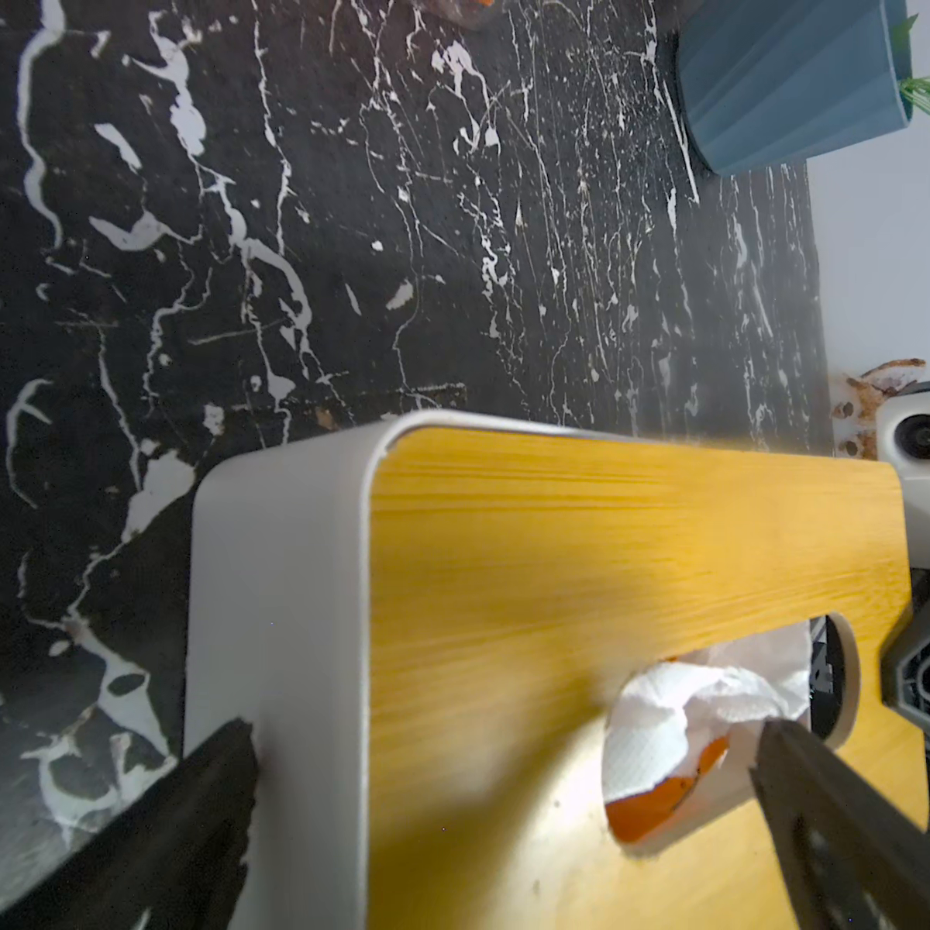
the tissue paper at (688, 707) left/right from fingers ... Right: 0.04 meters.
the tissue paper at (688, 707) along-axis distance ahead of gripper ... 0.02 meters.
